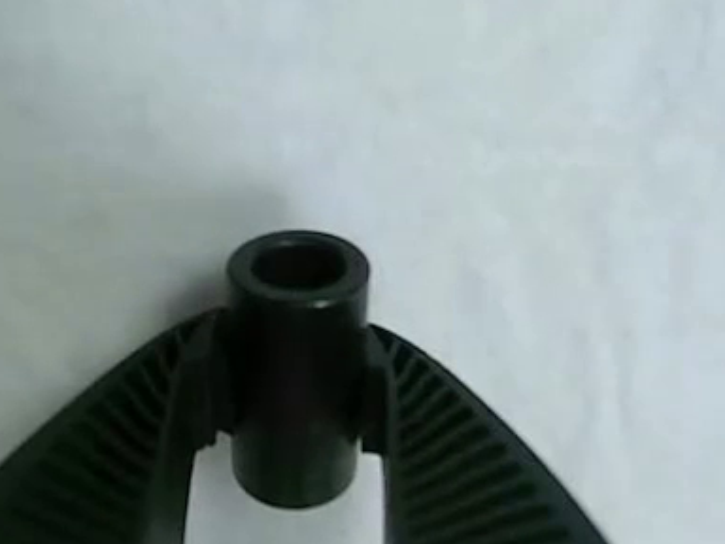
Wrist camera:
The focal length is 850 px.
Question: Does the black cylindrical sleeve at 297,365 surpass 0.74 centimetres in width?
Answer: Yes.

